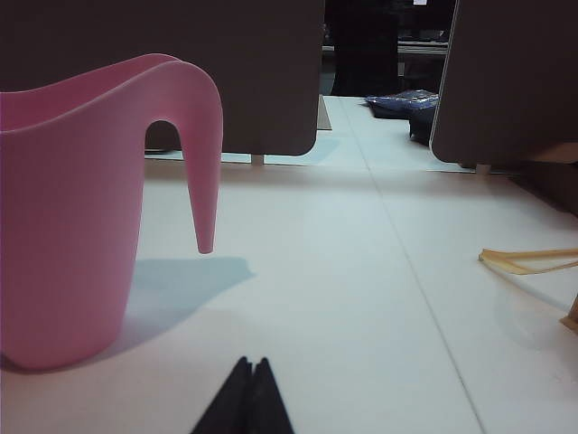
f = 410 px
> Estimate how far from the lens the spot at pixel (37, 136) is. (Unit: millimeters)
223
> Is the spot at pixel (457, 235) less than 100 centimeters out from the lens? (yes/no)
Yes.
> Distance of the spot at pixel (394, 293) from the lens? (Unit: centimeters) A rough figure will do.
41
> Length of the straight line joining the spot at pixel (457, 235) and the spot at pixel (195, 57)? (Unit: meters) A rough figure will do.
0.47
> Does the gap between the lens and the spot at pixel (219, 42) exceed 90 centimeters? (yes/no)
No.
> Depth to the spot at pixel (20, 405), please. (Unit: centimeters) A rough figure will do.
28
